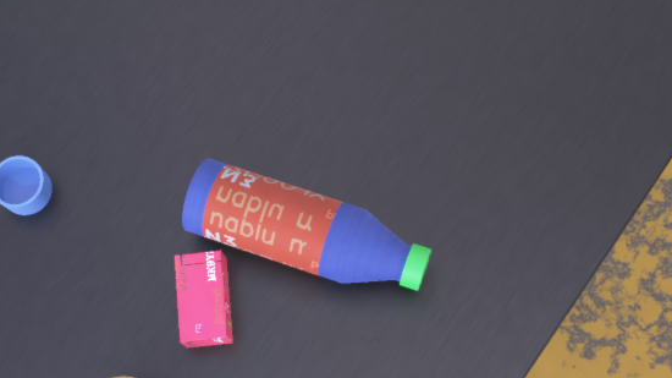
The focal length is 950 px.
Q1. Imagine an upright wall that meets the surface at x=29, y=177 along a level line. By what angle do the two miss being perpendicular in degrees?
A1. 0

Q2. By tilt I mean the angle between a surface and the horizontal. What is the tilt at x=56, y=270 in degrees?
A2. 0

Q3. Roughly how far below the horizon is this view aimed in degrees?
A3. 71

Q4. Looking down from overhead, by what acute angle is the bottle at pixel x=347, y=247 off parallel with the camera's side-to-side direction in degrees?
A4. 20

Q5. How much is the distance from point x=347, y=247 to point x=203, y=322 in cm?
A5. 11

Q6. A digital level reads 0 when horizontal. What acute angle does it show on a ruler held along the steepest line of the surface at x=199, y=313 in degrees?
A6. 0

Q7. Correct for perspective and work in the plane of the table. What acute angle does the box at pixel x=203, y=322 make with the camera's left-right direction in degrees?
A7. 84

